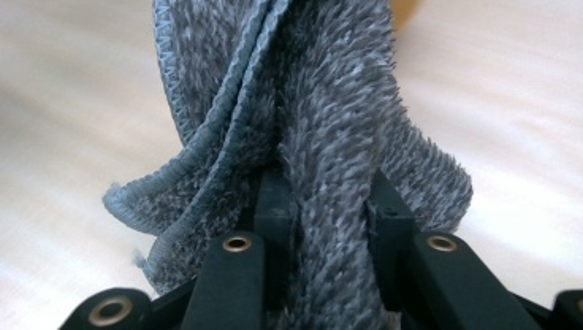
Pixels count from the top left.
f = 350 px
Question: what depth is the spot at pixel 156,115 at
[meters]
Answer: Approximately 0.194m.

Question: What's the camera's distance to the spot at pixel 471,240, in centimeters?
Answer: The depth is 15.7cm.

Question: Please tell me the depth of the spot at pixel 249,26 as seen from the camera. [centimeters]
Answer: Looks like 7.9cm.

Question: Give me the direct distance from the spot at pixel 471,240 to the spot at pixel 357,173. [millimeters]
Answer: roughly 108mm

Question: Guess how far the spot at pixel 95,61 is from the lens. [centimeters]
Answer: Maybe 21.5cm.

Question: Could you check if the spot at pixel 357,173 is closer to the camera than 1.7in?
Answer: No.

